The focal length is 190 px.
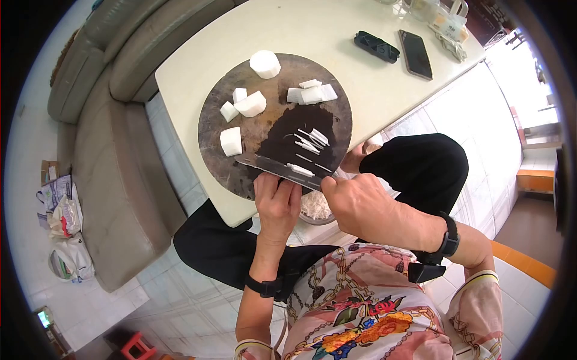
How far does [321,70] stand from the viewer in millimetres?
303

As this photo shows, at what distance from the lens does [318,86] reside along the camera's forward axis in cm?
29.9

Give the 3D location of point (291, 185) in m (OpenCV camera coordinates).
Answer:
(0.007, -0.006, 0.294)

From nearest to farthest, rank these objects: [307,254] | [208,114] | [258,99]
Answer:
[258,99], [208,114], [307,254]

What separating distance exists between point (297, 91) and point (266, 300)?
1.319 ft

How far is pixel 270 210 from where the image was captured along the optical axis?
275 mm

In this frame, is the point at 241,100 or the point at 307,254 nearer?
the point at 241,100

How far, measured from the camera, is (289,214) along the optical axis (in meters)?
0.296

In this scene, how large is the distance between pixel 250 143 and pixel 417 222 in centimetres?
30.4

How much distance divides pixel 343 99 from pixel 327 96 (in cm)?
3.2

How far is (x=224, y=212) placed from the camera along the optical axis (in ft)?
1.295

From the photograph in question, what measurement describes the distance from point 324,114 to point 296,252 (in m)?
0.338

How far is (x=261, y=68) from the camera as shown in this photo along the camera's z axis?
0.947ft

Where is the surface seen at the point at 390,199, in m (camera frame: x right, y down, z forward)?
(0.126, 0.011, 0.201)

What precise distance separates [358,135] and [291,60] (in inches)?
8.20

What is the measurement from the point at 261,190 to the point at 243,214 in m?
0.120

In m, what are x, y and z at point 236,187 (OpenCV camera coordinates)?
(-0.097, -0.005, 0.345)

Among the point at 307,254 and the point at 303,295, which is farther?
the point at 307,254

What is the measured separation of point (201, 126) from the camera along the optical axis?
0.347 metres

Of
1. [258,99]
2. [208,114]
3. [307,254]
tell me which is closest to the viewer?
[258,99]

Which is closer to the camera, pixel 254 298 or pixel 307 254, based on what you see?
pixel 254 298

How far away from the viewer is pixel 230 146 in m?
0.322

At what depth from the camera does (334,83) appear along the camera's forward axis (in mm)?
303
